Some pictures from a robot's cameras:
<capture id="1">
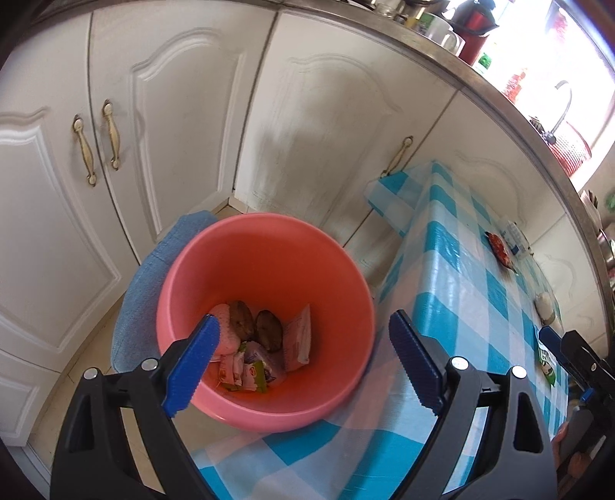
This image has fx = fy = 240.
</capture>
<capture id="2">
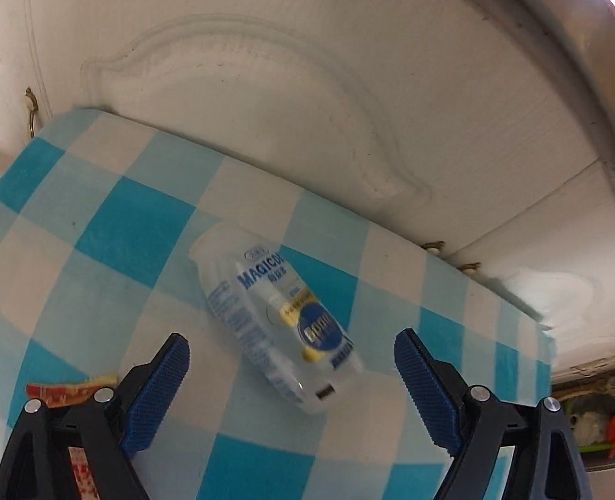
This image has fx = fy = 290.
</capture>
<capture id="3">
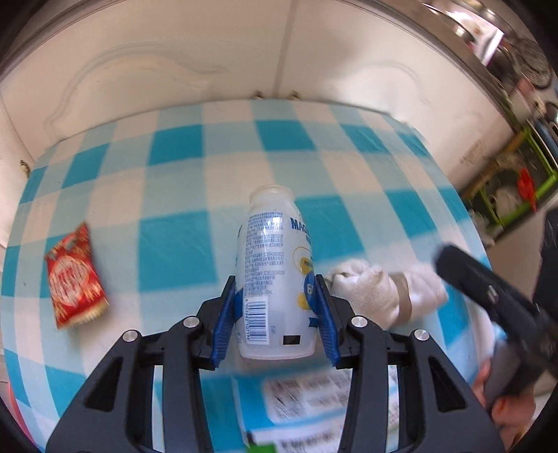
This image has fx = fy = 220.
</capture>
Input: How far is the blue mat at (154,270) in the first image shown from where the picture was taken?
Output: 21cm.
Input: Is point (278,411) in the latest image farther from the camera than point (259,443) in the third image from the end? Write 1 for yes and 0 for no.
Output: 0
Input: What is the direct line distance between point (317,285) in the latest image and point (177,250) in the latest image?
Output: 9cm.
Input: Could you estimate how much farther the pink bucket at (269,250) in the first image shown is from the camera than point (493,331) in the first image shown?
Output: 12cm.
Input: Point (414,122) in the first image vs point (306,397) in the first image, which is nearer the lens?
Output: Point (306,397) in the first image.
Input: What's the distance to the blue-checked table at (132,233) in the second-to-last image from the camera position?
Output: 14cm.
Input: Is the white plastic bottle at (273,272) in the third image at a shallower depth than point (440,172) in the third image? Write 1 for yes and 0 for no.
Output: 1
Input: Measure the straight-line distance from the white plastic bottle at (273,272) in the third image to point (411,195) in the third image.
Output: 19cm.
